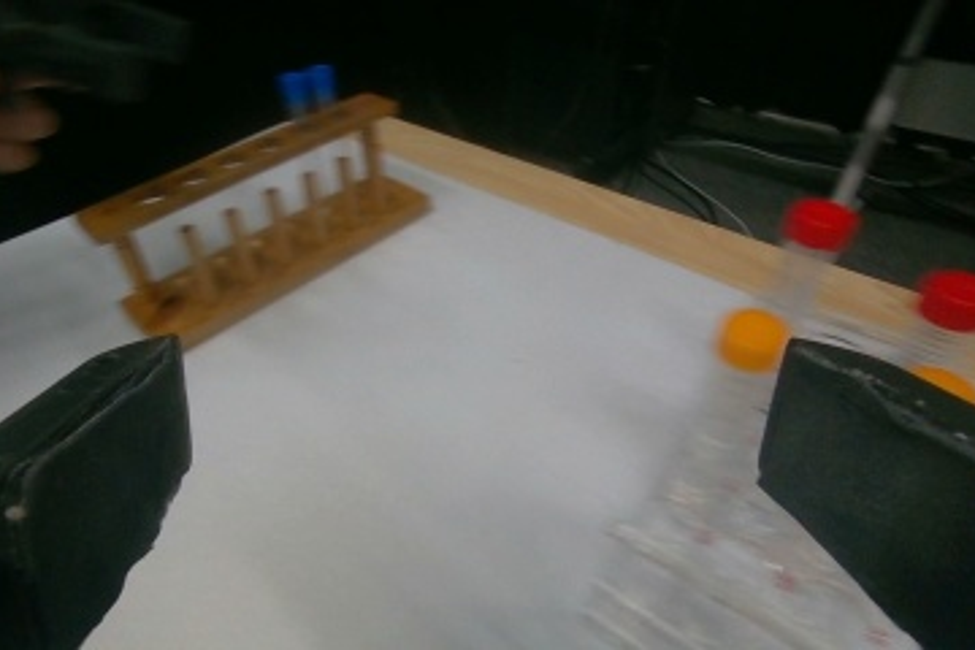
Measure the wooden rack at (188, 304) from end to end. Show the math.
Physical span: about 19.9 cm
Endpoints: (131, 280), (384, 168)
Span in the image = sqrt((384 - 131)^2 + (280 - 168)^2) = 277 px
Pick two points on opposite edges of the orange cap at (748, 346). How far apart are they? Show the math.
Physical span: about 2.1 cm
Endpoints: (740, 369), (763, 311)
Span in the image = sqrt((763 - 740)^2 + (369 - 311)^2) = 62 px
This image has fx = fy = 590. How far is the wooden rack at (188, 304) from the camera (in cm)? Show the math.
Depth = focal length * physical span / span in the image = 590 * 19.9 / 277 = 42.4 cm
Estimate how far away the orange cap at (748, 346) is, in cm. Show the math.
Depth = focal length * physical span / span in the image = 590 * 2.1 / 62 = 20.0 cm
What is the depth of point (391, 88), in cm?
160.7
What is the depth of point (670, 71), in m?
1.522
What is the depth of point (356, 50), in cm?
133.7
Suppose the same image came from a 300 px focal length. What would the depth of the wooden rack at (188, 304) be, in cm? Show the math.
Depth = focal length * physical span / span in the image = 300 * 19.9 / 277 = 21.6 cm
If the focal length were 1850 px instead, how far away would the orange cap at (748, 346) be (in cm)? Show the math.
Depth = focal length * physical span / span in the image = 1850 * 2.1 / 62 = 62.7 cm
